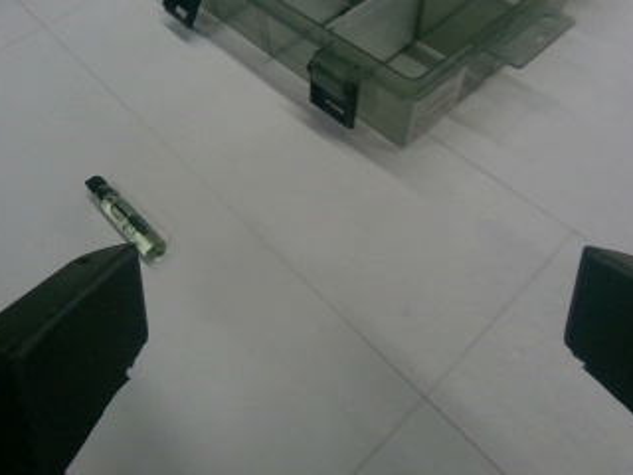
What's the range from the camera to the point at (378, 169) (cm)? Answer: 19.5 cm
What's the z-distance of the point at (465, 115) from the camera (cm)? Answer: 20.7 cm
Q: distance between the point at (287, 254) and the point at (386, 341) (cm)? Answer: 5.3 cm
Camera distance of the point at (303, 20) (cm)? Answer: 18.6 cm
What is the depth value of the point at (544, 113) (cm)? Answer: 20.5 cm
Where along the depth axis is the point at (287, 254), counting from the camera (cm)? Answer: 17.7 cm
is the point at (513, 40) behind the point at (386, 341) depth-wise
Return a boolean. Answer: true
